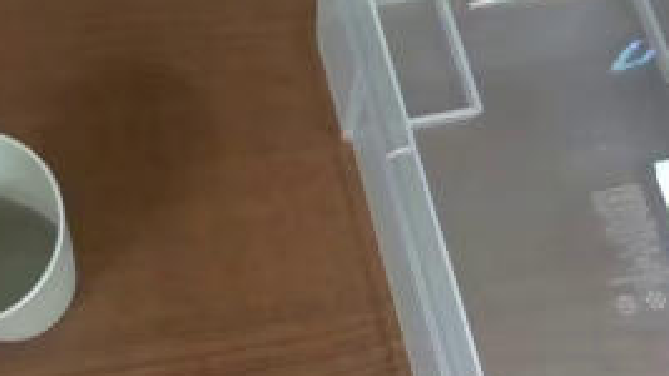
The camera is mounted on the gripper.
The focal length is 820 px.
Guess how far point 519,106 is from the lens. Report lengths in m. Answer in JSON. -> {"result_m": 0.424}
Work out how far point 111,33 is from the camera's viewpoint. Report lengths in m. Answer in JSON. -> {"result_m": 0.418}
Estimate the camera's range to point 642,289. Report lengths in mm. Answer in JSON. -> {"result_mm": 394}
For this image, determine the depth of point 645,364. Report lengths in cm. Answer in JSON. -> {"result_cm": 38.2}
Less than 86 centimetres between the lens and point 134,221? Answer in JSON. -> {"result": true}
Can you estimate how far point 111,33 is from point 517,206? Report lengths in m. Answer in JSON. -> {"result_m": 0.223}
